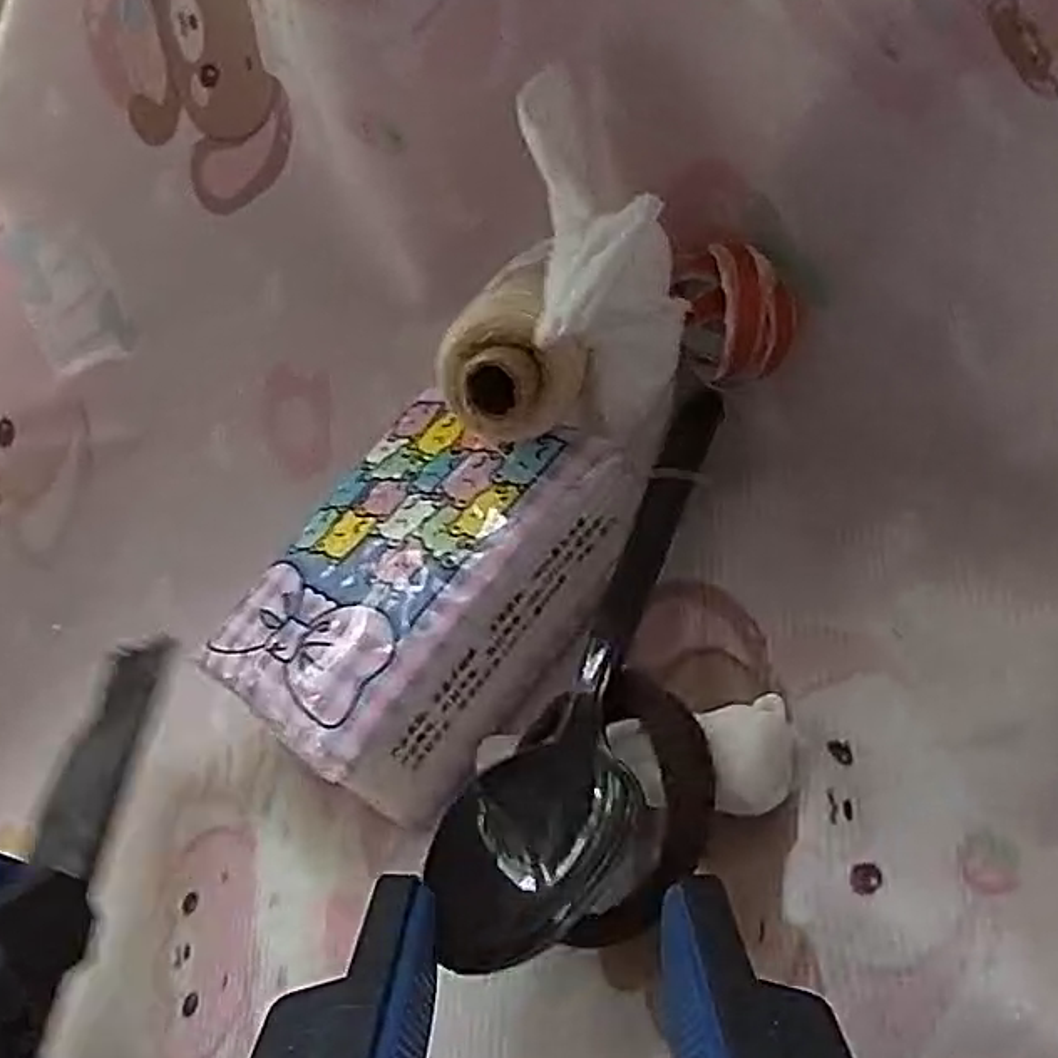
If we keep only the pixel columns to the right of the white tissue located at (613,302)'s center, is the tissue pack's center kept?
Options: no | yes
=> no
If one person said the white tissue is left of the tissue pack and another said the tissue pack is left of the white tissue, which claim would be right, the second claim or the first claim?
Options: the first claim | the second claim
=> the second claim
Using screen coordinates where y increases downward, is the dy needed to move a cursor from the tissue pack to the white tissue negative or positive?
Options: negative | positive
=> negative
